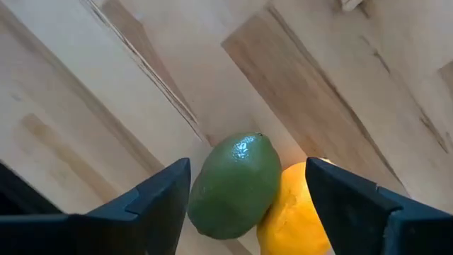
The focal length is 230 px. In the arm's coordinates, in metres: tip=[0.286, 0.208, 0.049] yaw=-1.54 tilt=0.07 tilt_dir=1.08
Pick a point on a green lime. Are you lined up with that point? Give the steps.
Green lime: at (233, 185)
Spot straight below the gripper: (251, 144)
Gap right in the picture ≈ -0.010 m
Gap up in the picture ≈ -0.018 m
Picture right, in the arm's axes = (cos(yaw), sin(yaw)) = (cos(-1.54), sin(-1.54)) = (0.031, -1.000)
Picture up, in the arm's axes = (-sin(yaw), cos(yaw)) = (1.000, 0.031)
Move = gap right · picture right + gap up · picture up = -0.010 · (0.031, -1.000) + (-0.018) · (1.000, 0.031) = (-0.018, 0.009) m
Goal = tip + move = (0.286, 0.208) + (-0.018, 0.009) = (0.268, 0.217) m
Distance to move = √((-0.018)² + 0.009²) = 0.02012 m
Lined up (within 0.02 m)? 0.02012 ≥ 0.02, so no
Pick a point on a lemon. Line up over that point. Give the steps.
Lemon: at (294, 213)
Spot straight below the gripper: (251, 144)
Gap right in the picture ≈ 0.026 m
Gap up in the picture ≈ -0.040 m
Picture right, in the arm's axes = (cos(yaw), sin(yaw)) = (cos(-1.54), sin(-1.54)) = (0.031, -1.000)
Picture up, in the arm's axes = (-sin(yaw), cos(yaw)) = (1.000, 0.031)
Move = gap right · picture right + gap up · picture up = 0.026 · (0.031, -1.000) + (-0.040) · (1.000, 0.031) = (-0.039, -0.027) m
Goal = tip + move = (0.286, 0.208) + (-0.039, -0.027) = (0.247, 0.181) m
Distance to move = √((-0.039)² + (-0.027)²) = 0.047 m
Lined up already (within 0.02 m)? 0.047 ≥ 0.02, so no
